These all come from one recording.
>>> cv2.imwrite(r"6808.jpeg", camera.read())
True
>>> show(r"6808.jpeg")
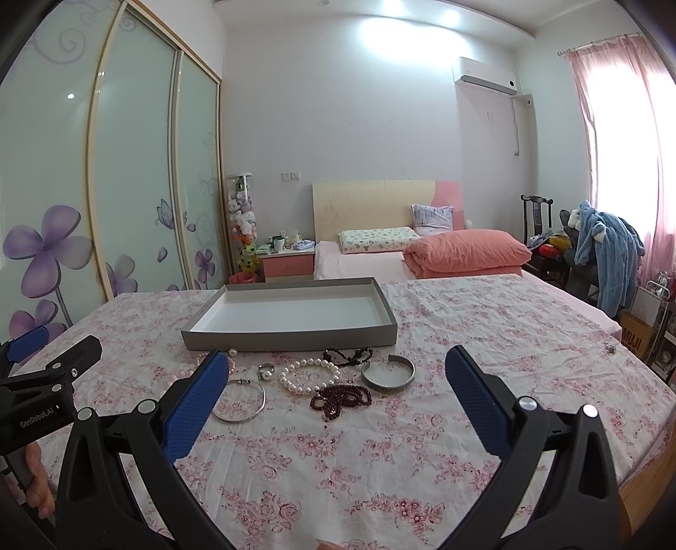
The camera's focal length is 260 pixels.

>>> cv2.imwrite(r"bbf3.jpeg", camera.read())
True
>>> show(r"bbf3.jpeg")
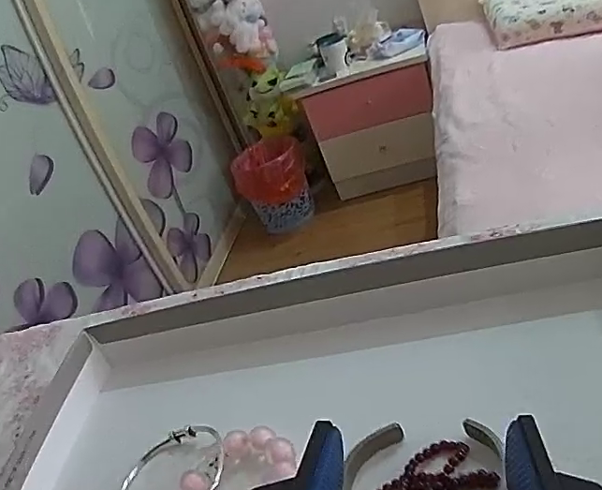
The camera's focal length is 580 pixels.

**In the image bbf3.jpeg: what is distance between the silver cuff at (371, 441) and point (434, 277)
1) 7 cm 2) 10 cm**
2

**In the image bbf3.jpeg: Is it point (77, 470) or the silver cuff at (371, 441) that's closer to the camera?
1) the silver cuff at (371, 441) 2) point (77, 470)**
1

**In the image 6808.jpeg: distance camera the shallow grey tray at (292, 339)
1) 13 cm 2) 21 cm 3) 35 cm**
3

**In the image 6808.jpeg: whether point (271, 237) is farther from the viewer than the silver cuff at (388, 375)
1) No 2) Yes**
2

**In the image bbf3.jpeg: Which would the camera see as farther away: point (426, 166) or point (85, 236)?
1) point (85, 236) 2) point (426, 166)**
2

